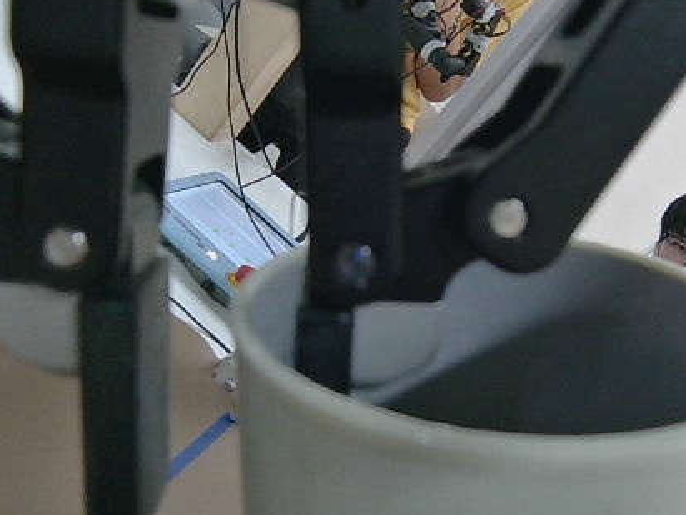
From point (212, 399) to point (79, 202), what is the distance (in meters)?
0.523

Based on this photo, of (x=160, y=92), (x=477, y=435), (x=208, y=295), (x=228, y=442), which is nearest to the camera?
(x=477, y=435)

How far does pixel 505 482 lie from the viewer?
0.297 ft

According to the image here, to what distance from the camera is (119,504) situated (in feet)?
0.384

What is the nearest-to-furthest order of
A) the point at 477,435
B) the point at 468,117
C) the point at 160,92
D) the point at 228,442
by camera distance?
the point at 477,435
the point at 160,92
the point at 468,117
the point at 228,442

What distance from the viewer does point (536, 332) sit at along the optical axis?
0.525ft

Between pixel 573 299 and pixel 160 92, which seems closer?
pixel 160 92

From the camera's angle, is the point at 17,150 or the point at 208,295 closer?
the point at 17,150

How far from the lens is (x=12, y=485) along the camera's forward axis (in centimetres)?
44.5

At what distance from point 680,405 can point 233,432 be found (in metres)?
0.490

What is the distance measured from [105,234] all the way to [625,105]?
2.67 inches

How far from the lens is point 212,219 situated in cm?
100.7

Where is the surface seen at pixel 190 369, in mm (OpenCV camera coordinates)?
(-119, 88, 618)

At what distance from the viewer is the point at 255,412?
108mm

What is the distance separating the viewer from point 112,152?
10.0 centimetres

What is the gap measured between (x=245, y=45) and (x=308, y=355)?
1180 mm

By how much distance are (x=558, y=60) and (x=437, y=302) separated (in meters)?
0.036

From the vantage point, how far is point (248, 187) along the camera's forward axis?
1222mm

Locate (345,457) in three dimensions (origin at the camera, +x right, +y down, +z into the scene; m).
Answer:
(0.000, 0.025, 0.097)

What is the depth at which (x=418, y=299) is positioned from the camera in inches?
4.19

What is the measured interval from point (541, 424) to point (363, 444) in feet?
0.270

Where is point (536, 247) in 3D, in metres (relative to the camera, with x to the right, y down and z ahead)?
(0.025, -0.001, 0.099)
